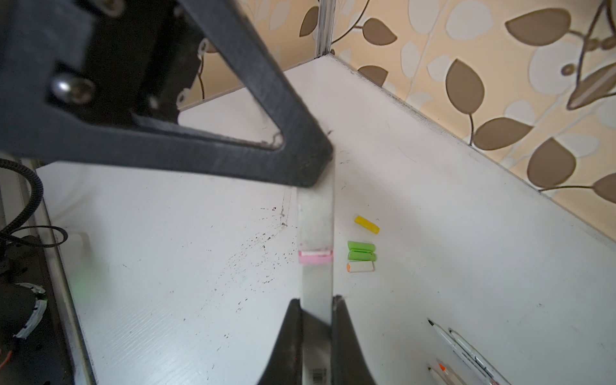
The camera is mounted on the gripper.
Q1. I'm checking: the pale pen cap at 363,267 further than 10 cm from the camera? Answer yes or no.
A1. Yes

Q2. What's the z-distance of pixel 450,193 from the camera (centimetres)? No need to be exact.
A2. About 41 cm

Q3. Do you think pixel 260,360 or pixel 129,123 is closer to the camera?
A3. Pixel 129,123

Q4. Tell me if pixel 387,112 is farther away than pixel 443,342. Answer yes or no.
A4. Yes

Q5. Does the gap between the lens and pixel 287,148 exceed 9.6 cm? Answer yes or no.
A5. No

